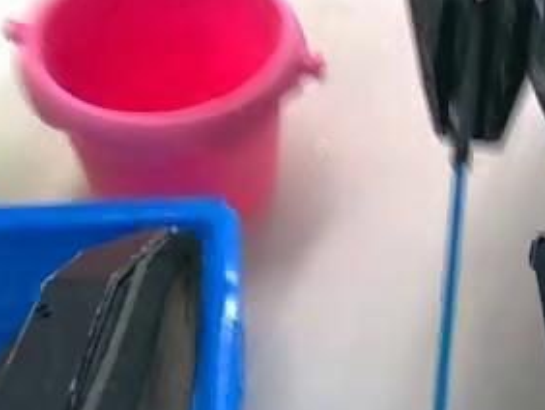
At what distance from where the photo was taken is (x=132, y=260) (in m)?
0.08

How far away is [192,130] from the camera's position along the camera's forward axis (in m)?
0.30

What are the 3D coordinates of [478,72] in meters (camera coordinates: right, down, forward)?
(0.041, -0.027, 0.152)

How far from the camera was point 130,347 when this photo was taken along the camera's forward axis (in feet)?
0.22

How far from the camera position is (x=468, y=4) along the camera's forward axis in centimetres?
15.1

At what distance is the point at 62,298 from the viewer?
0.235 ft

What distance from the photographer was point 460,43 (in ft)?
0.50

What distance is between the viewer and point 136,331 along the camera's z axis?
0.07m

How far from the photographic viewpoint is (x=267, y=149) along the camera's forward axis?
342 millimetres

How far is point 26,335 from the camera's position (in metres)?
0.07

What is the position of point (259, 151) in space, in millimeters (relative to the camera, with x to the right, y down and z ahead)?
(-7, -23, 335)

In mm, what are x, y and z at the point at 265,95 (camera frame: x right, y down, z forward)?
(-4, -44, 308)
